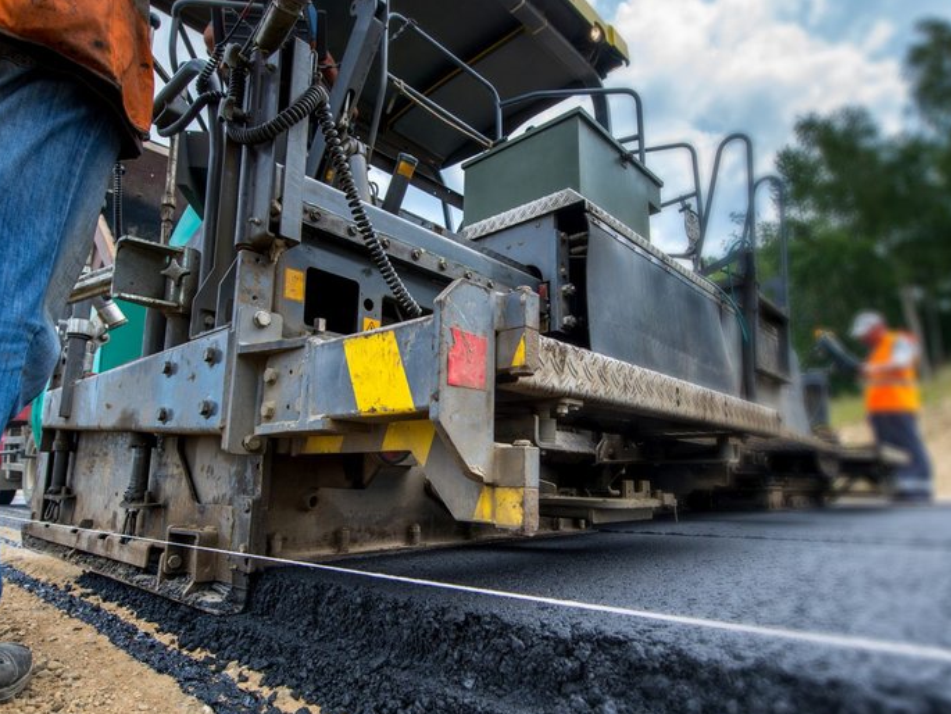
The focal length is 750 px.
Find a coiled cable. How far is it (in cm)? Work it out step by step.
Pixel: (342, 181)
Edges: (286, 109), (419, 314)
Size in the image = sqrt((419 - 286)**2 + (314 - 109)**2) = 244 px
Actual size ~ 71.8 cm
Distance from the camera = focal length * actual size / size in the image = 750 * 71.8 / 244 = 220.7 cm
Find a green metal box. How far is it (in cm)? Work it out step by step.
Pixel: (560, 171)
Edges: (464, 168), (658, 178)
Size in the image = sqrt((658 - 464)**2 + (178 - 168)**2) = 194 px
Actual size ~ 82.3 cm
Distance from the camera = focal length * actual size / size in the image = 750 * 82.3 / 194 = 318.2 cm
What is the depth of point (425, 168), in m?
4.335
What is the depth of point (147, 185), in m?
4.246
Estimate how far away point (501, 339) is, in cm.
166.4
